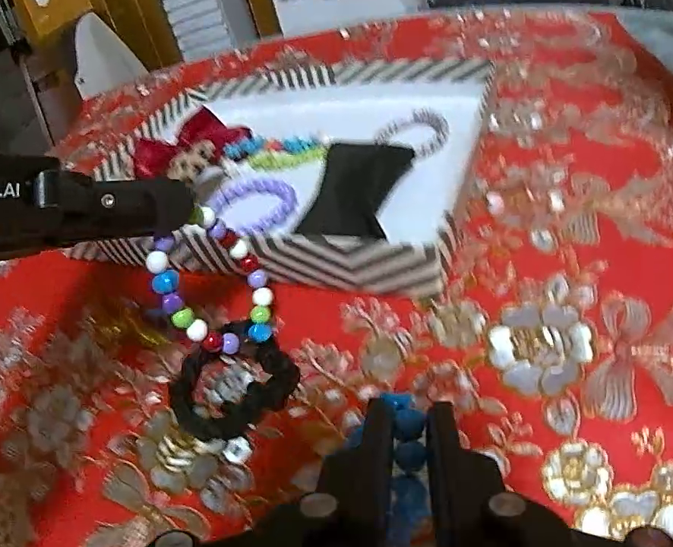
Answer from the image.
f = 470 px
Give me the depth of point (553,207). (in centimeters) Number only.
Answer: 25
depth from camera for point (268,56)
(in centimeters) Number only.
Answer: 61
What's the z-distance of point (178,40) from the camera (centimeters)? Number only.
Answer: 124
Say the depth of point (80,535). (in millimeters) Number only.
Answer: 179
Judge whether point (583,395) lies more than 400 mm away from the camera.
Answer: No
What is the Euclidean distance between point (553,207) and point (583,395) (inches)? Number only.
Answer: 5
